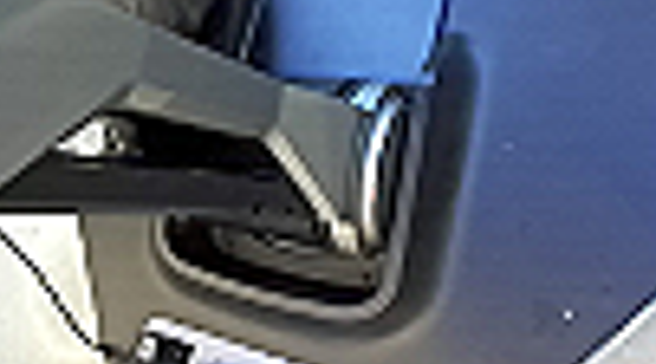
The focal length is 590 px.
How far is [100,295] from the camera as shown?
21.59 inches

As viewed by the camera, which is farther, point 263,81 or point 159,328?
point 159,328

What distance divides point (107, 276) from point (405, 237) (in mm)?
299

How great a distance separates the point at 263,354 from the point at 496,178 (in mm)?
220

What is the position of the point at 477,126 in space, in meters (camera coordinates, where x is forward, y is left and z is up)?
(0.412, -0.098, 0.037)

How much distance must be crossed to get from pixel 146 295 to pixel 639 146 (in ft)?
1.31

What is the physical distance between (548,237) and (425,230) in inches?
2.94

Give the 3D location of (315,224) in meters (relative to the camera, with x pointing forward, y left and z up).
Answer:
(0.374, 0.009, -0.027)

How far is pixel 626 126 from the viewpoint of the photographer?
0.39 m

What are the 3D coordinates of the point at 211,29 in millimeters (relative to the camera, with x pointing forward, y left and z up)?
(499, 101, 133)

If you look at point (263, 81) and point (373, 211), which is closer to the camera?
point (263, 81)

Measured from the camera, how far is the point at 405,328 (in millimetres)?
412

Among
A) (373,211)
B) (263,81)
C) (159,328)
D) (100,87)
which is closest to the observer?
(100,87)

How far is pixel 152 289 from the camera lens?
0.52 metres

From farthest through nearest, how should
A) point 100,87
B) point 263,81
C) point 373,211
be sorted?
point 373,211, point 263,81, point 100,87

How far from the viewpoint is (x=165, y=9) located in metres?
0.40

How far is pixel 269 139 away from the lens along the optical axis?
29.0 centimetres

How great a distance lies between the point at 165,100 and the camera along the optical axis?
0.701 ft

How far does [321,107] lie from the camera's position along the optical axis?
32.4 cm

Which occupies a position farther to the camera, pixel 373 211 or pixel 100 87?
pixel 373 211

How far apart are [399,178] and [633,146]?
13.8 cm

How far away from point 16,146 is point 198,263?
13.55 inches

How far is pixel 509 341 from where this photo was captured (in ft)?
1.29
